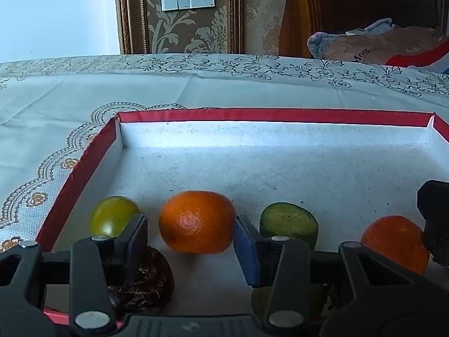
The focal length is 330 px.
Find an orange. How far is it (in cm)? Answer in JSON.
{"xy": [197, 221], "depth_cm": 15.5}
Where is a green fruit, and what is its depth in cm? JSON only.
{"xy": [113, 220], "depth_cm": 17.9}
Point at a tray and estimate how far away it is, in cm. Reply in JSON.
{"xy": [275, 115], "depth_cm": 28.2}
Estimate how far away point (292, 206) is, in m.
0.182
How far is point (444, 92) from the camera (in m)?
0.426
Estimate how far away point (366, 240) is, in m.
0.157
